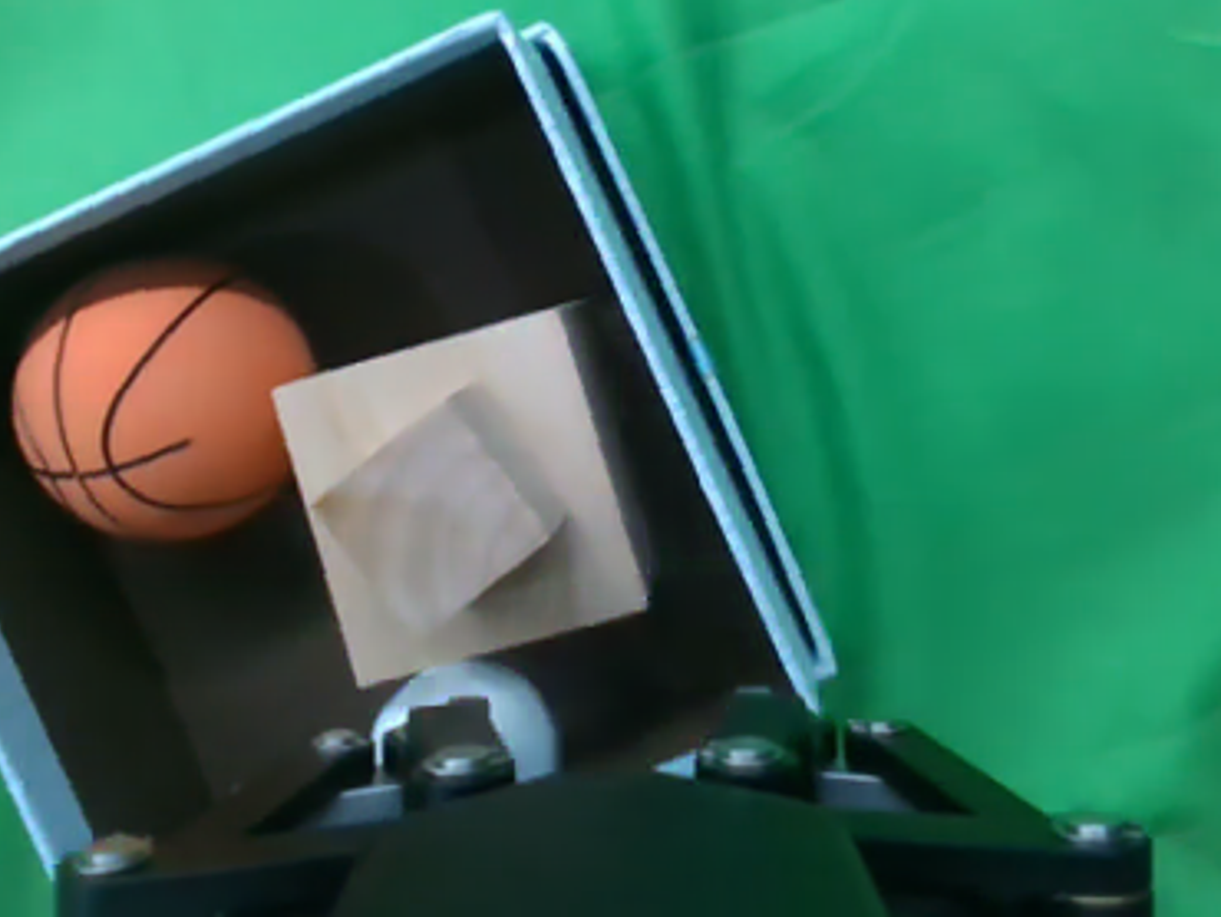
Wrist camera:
<question>Can the hand, opened 8cm, get around the orange basketball?</question>
<answer>yes</answer>
<question>Compare the depth of the box located at (417, 196) and the orange basketball. Which is farther?</question>
<answer>That's the box.</answer>
